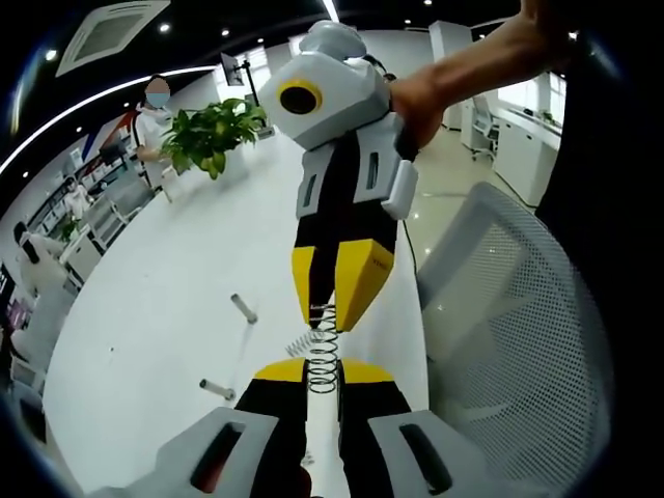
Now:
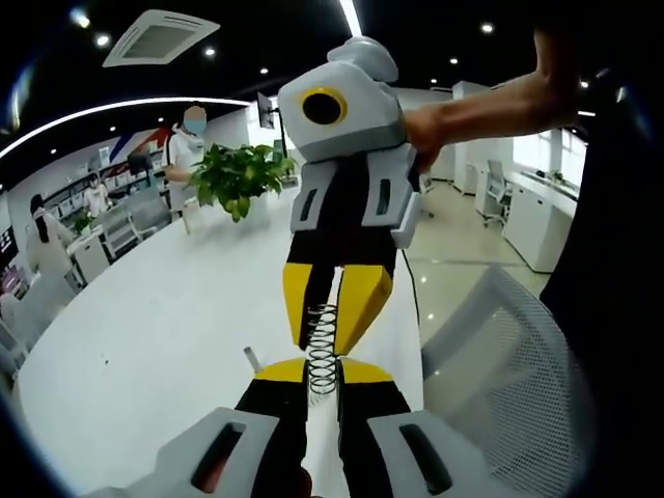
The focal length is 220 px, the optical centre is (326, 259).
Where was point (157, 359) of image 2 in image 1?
[155, 332]
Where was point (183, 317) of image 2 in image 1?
[174, 284]
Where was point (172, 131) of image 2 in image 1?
[137, 111]
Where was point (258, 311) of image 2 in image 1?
[245, 260]
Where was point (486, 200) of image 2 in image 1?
[472, 135]
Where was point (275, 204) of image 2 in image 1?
[252, 155]
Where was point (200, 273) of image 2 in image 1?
[186, 236]
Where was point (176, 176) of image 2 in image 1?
[150, 156]
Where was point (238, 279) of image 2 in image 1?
[222, 233]
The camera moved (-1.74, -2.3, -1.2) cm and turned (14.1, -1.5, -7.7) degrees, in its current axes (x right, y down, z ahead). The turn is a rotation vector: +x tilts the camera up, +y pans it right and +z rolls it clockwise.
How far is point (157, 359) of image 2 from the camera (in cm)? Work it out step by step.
Same point in image 1: (155, 332)
Lens distortion: too large to triangulate
Estimated depth ≈ 28.3 cm
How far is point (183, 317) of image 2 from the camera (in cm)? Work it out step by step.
Same point in image 1: (174, 284)
Lens distortion: too large to triangulate
Estimated depth ≈ 38.3 cm
